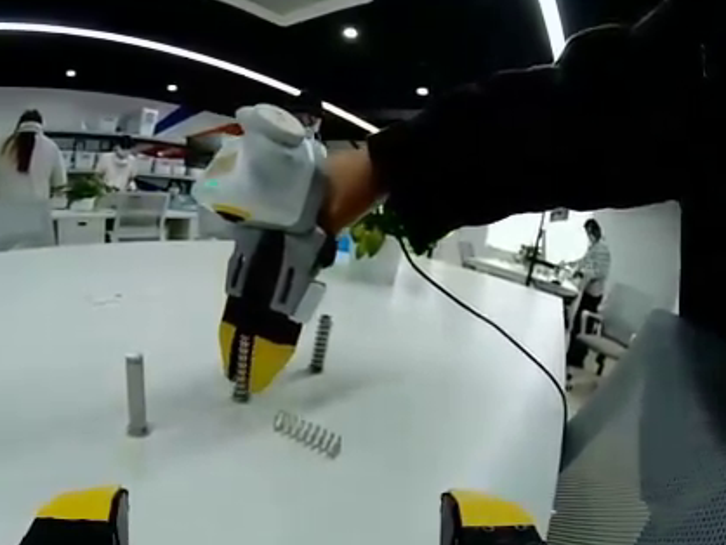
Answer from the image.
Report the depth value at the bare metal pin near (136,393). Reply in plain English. It's roughly 7.5 inches from the lens.
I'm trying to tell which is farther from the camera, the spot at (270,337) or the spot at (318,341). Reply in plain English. The spot at (318,341), I'd say.
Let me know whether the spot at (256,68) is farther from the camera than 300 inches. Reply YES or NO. NO
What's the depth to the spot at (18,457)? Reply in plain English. Around 4.9 inches.
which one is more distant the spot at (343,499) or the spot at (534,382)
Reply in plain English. The spot at (534,382), by depth.
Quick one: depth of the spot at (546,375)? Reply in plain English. Close to 19.3 inches.
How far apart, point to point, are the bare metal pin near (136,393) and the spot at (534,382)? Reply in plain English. approx 18.4 inches
